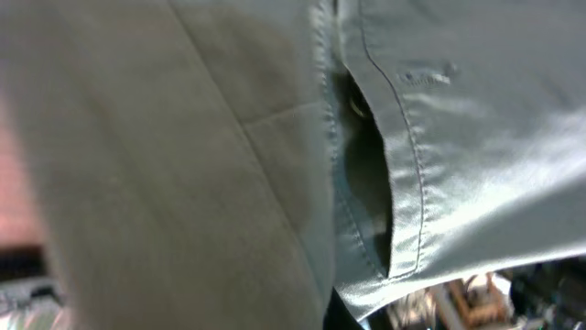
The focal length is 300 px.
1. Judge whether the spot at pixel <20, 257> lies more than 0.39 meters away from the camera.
No
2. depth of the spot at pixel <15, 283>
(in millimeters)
257 millimeters
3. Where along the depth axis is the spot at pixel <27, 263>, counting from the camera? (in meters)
0.267 meters
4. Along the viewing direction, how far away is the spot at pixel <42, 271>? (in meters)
0.262 meters
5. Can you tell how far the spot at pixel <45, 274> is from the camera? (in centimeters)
26.1 centimeters
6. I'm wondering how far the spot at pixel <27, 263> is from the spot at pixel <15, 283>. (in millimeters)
17 millimeters
